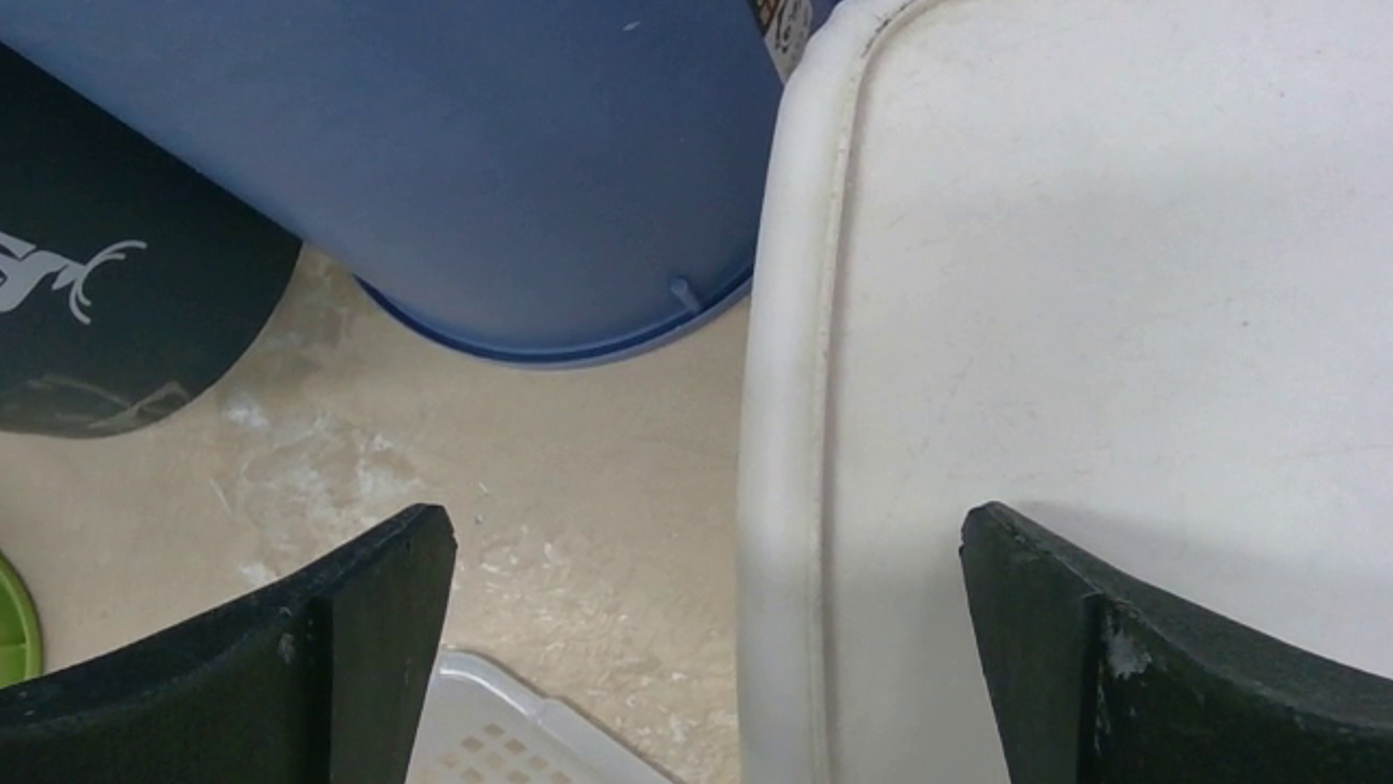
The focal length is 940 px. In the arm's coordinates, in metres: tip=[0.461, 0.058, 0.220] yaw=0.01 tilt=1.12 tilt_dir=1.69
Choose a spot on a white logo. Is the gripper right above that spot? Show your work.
White logo: at (26, 264)
Spot straight below the gripper: (720, 528)
Error right in the picture ≈ -0.247 m
Error up in the picture ≈ 0.098 m
Picture right, in the arm's axes = (cos(yaw), sin(yaw)) = (cos(0.01), sin(0.01)) = (1.000, 0.010)
Picture up, in the arm's axes = (-sin(yaw), cos(yaw)) = (-0.010, 1.000)
Move = error right · picture right + error up · picture up = -0.247 · (1.000, 0.010) + 0.098 · (-0.010, 1.000) = (-0.248, 0.096) m
Target = tip + move = (0.461, 0.058) + (-0.248, 0.096) = (0.213, 0.154) m
Length of the move = √((-0.248)² + 0.096²) = 0.266 m
Lined up (within 0.02 m)? 0.266 ≥ 0.02, so no
